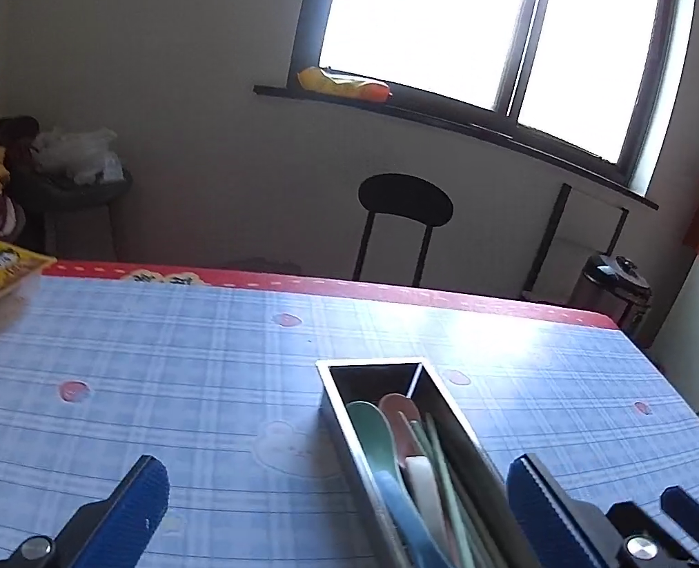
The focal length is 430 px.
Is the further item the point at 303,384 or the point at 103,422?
the point at 303,384

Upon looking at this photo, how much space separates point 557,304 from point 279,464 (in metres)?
1.586

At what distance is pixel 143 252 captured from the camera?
1.167 metres

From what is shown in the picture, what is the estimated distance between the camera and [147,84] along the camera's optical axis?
96.6cm

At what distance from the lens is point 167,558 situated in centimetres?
18.9

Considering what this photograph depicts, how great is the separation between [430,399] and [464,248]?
3.693ft

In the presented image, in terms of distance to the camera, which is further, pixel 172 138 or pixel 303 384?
pixel 172 138

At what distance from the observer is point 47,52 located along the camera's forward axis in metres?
0.835

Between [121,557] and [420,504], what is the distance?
19.9 centimetres

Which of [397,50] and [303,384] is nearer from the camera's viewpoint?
[303,384]

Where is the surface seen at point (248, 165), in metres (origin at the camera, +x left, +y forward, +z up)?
(0.275, 1.131, 0.333)

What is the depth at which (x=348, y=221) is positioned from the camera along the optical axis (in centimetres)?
126.1

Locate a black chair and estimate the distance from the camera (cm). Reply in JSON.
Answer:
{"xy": [405, 204], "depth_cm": 108.2}

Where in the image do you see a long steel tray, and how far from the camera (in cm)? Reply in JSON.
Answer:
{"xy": [374, 384], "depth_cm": 33.9}

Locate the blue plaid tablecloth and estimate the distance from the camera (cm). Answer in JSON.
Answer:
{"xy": [174, 370], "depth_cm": 33.5}

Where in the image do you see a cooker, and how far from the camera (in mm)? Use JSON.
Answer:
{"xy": [615, 287], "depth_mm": 1148}

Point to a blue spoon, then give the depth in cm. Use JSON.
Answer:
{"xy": [422, 542], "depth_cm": 20.1}

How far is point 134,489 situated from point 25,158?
39.11 inches

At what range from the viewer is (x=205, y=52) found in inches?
38.15

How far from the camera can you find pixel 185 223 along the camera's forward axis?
1.161 m

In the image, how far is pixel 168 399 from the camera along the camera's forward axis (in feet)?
0.994

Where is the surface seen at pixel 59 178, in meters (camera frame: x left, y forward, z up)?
(0.650, 0.785, 0.265)

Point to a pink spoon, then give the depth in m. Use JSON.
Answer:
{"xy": [401, 408], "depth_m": 0.320}
